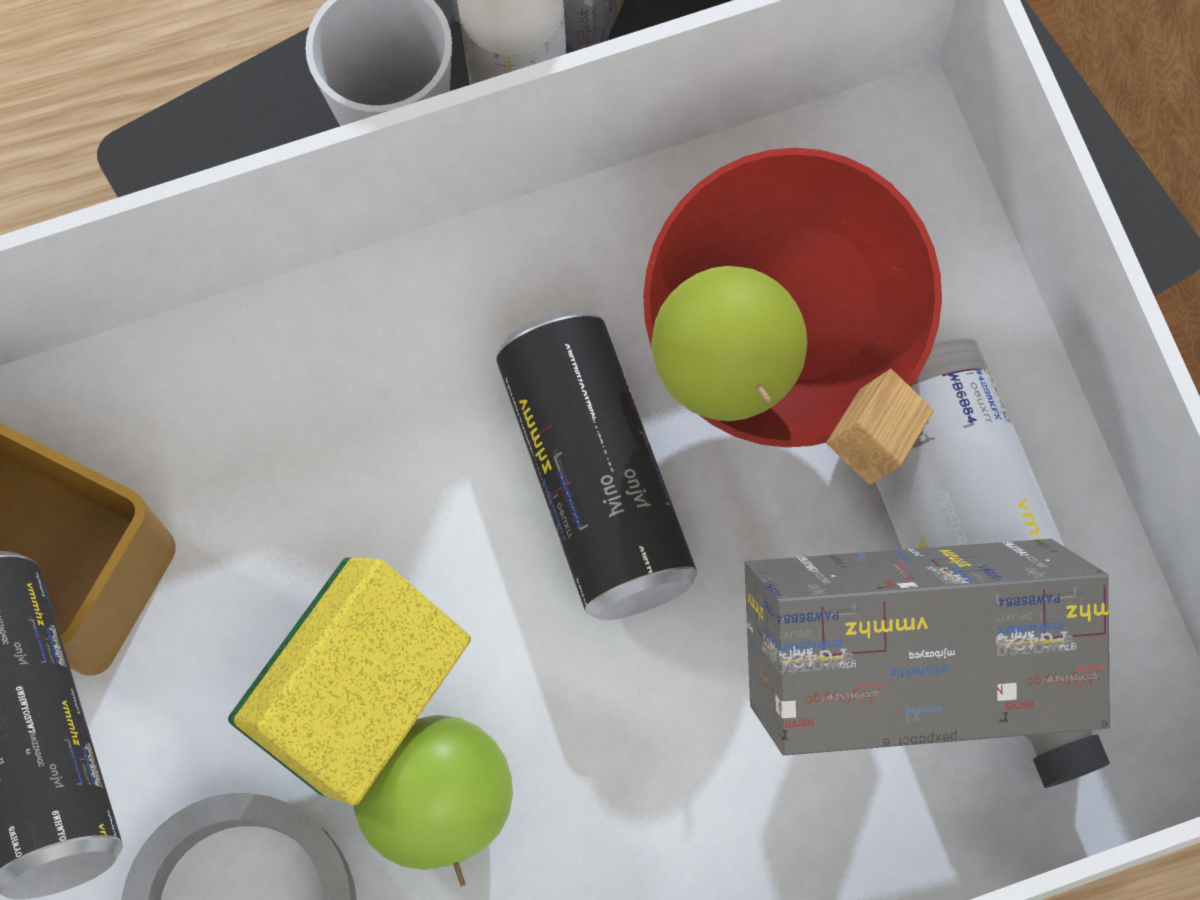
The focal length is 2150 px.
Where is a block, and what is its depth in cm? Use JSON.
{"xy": [880, 427], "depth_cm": 88.9}
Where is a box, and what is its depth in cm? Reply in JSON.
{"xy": [927, 645], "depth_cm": 83.2}
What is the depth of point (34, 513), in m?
0.998
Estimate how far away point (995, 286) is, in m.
1.028
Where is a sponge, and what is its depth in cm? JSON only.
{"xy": [350, 679], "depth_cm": 88.6}
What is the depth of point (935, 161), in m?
1.047
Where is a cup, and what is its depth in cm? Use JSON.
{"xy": [378, 55], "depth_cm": 101.9}
